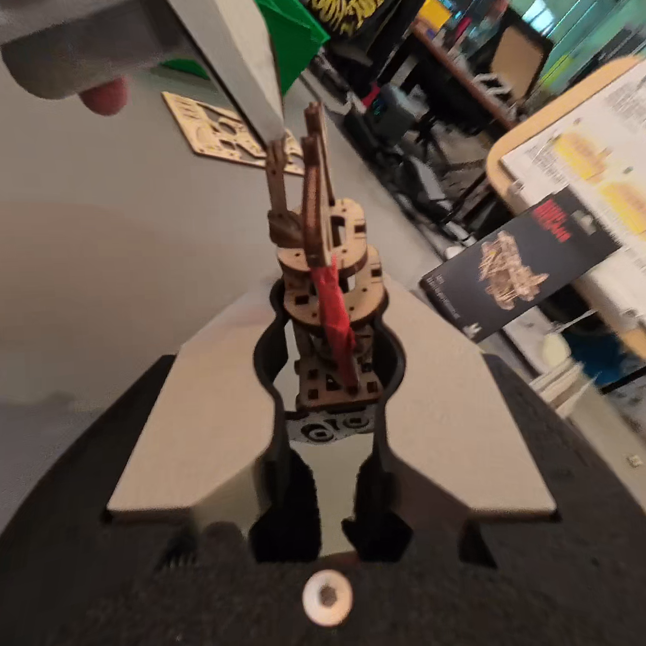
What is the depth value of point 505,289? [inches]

Roughly 17.4 in.

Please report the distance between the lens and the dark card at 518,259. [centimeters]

Roughly 44.5 cm.

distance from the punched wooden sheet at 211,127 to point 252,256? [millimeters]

Roughly 174 mm.

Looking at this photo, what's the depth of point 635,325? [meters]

Roughly 0.433 m.

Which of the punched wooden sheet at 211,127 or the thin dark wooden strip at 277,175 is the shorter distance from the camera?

The thin dark wooden strip.

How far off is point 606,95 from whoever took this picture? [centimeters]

Roughly 48.8 cm.

